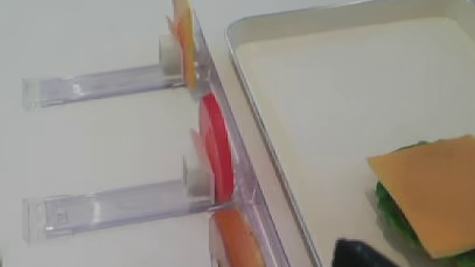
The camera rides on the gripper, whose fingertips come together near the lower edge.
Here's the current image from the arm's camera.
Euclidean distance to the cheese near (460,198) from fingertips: 33.0 cm
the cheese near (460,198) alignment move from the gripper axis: 20.1 cm right, 11.3 cm down
